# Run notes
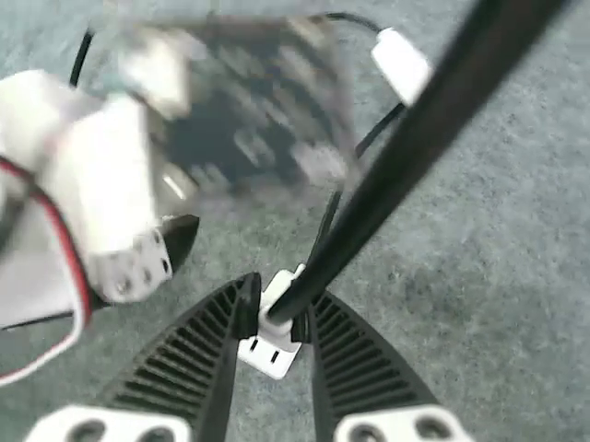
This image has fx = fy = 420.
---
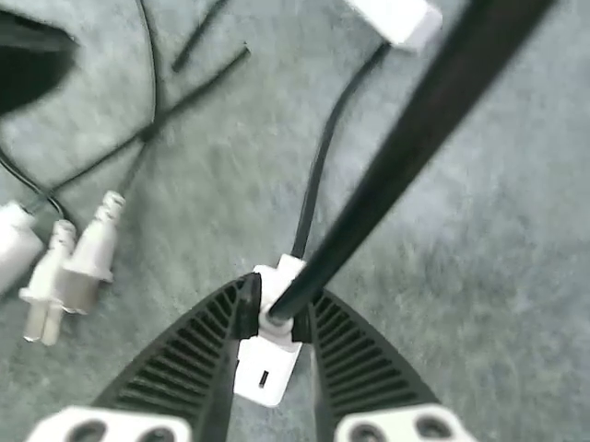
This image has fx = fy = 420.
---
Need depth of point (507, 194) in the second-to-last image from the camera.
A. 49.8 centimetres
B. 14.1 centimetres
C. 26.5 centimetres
C. 26.5 centimetres
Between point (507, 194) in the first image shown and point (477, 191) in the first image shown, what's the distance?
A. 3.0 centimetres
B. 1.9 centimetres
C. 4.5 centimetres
B. 1.9 centimetres
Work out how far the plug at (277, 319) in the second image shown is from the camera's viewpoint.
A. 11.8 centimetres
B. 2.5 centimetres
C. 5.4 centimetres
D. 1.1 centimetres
A. 11.8 centimetres
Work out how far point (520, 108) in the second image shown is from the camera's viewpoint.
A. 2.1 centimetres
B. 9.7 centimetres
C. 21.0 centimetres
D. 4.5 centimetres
C. 21.0 centimetres
